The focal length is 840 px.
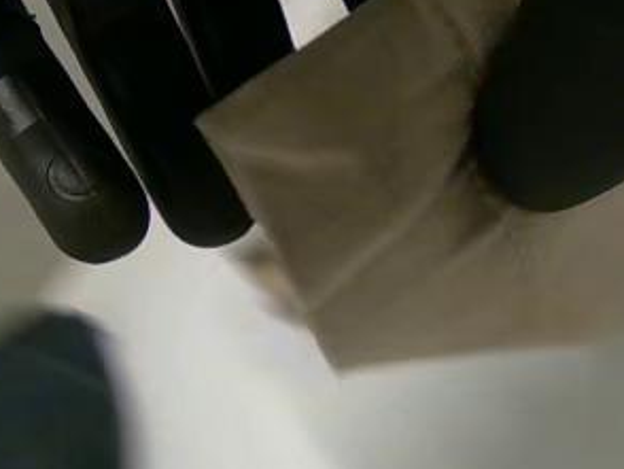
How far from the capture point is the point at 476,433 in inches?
10.49

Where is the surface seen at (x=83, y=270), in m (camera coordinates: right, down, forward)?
(-0.177, 0.028, 0.647)

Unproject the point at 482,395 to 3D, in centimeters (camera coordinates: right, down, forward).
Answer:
(5.6, 5.3, 27.3)

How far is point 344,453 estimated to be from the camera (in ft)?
0.99

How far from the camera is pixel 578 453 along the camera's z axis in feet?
0.78

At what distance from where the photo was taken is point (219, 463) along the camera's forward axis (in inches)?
13.79

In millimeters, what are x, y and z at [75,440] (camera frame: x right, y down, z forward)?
(-113, 99, 396)

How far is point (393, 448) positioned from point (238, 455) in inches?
3.29

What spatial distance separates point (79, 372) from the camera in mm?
438

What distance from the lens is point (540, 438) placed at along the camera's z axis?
24.9cm

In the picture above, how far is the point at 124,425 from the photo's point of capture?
421 millimetres

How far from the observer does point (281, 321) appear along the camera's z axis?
0.38 m

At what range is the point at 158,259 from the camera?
533mm
